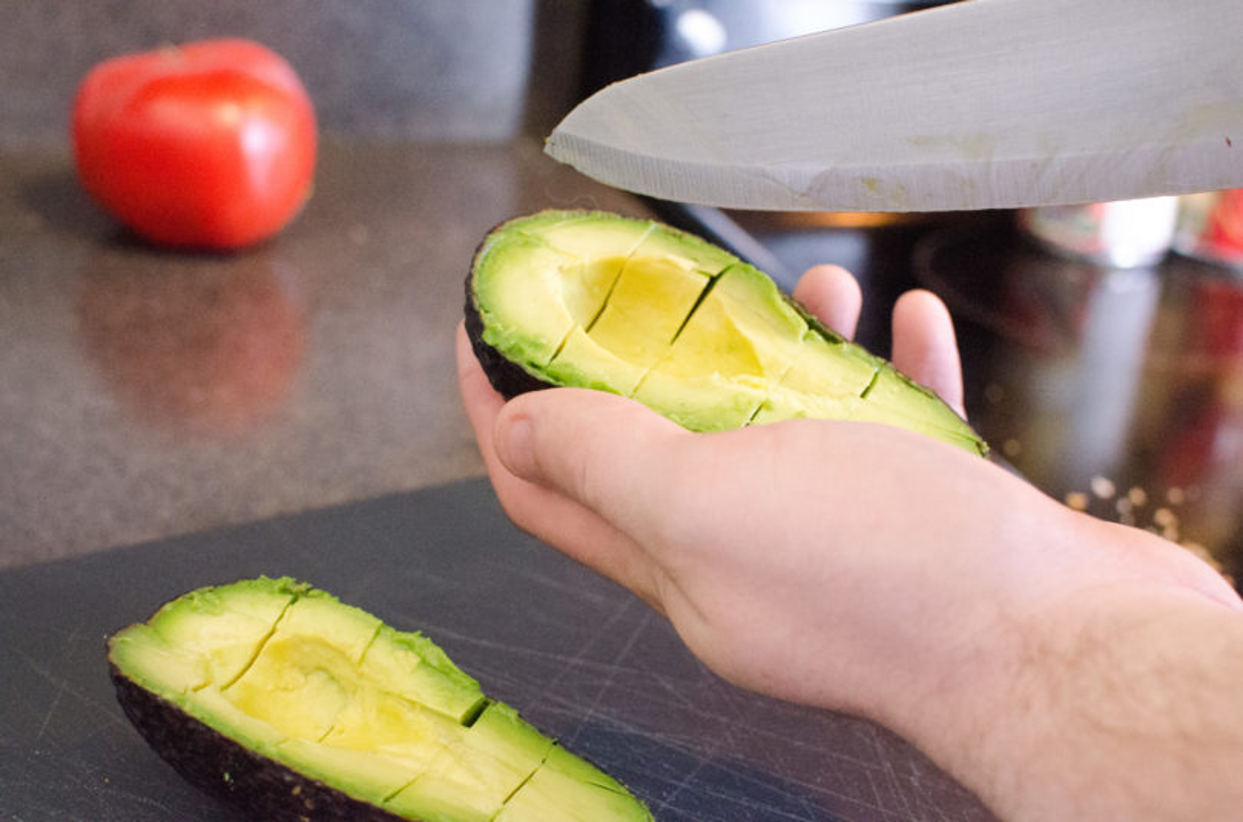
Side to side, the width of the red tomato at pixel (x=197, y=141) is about 0.075m.
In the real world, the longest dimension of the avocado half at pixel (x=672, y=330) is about 0.117m.
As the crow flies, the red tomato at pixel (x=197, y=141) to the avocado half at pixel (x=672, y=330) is 0.215m.
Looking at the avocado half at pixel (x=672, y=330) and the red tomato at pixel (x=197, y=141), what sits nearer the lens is the avocado half.
